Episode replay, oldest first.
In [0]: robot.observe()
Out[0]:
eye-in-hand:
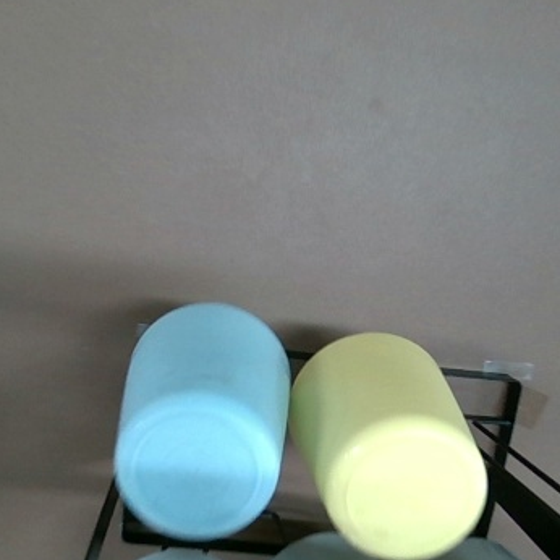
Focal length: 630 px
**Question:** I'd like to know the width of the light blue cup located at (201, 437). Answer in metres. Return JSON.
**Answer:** {"answer_m": 0.060}

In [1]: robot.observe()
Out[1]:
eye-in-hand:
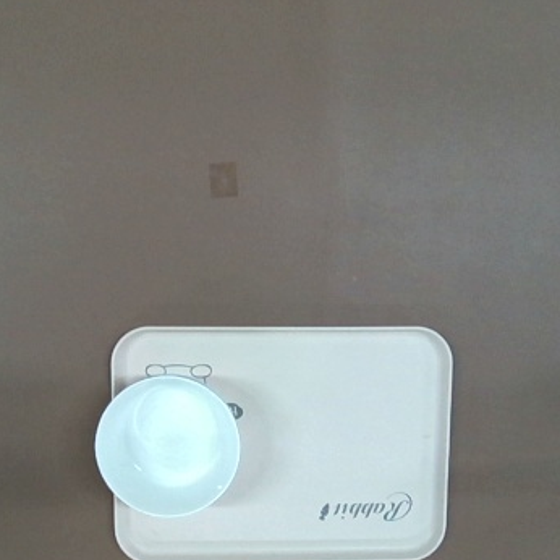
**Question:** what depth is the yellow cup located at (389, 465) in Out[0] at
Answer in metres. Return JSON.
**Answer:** {"answer_m": 0.218}

